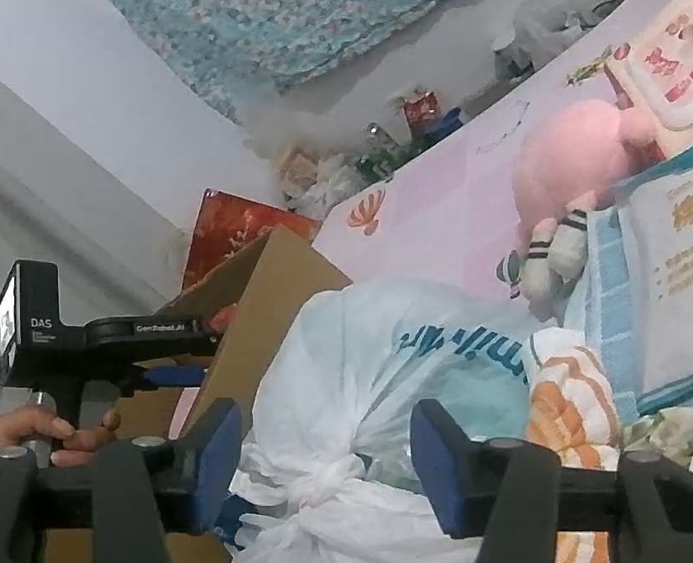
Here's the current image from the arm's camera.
Prompt: Pixel <647, 300> and pixel <533, 297>: which of them is farther from the lens?
Response: Between pixel <647, 300> and pixel <533, 297>, the more distant from the lens is pixel <533, 297>.

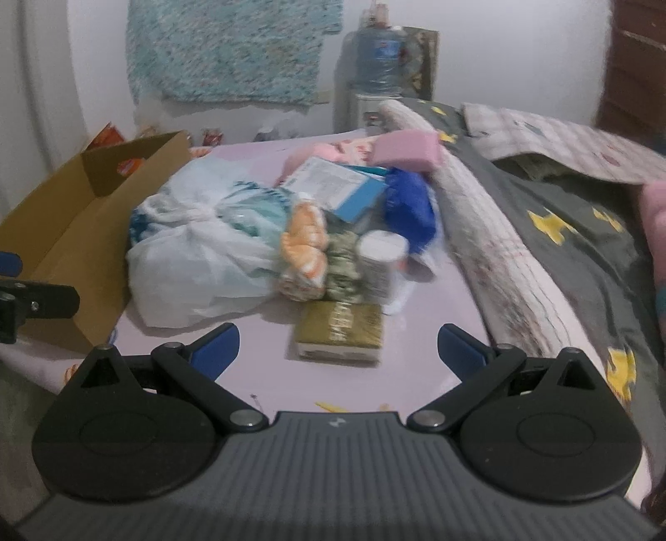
Prompt: Pixel <375, 190> and pixel <249, 331>: which of them is farther from the lens?
Response: Between pixel <375, 190> and pixel <249, 331>, the more distant from the lens is pixel <375, 190>.

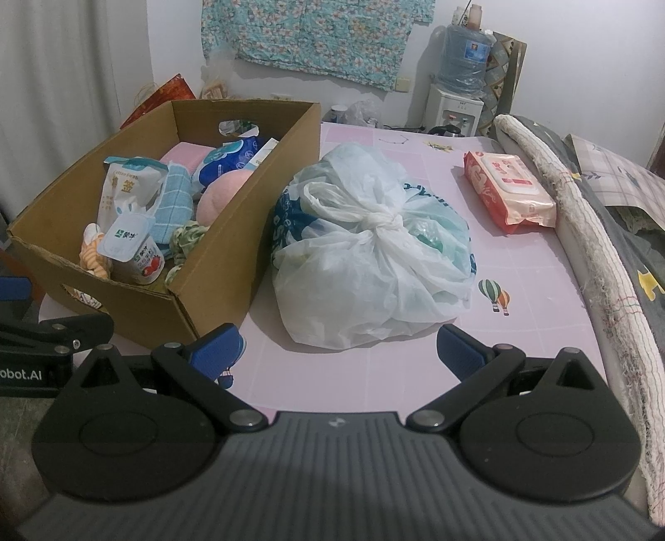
Prompt: Pixel <212, 274> and pixel <568, 75>: which of them is farther from the lens?
Response: Between pixel <212, 274> and pixel <568, 75>, the more distant from the lens is pixel <568, 75>.

